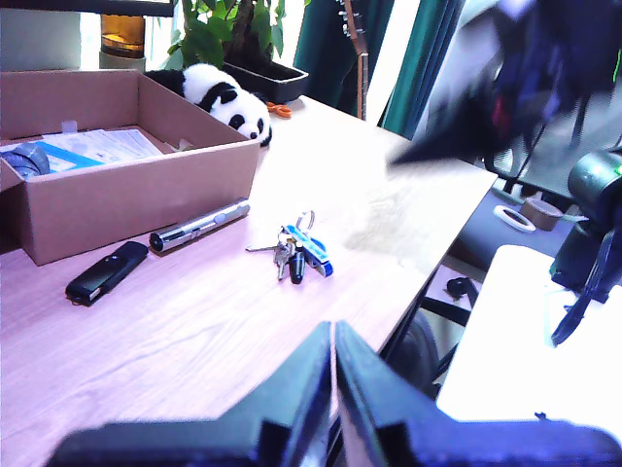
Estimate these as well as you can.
Between the keys near (299, 251) and the box near (147, 186), how far is it?
Just about 13.4 cm.

Between pixel (212, 347) and pixel (208, 189), how far is it?
Just about 16.1 cm.

Between pixel (278, 198) and pixel (314, 150), how far is it?
Just about 17.5 cm.

Between pixel (238, 275) and pixel (112, 17), how far is it?
Just about 47.9 cm.

Quick sanity check: pixel (238, 275) more than 62 cm out from the camera? (yes/no)
No

Depth-wise, pixel (208, 189) or the box near (147, 186): which comes first?
The nearer one is the box near (147, 186).

Answer this for the image: the keys near (299, 251) closer to the camera than pixel (112, 17)? (yes/no)
Yes

Along the viewing direction, how far away is pixel (112, 194)?
It's roughly 32.0 cm from the lens.

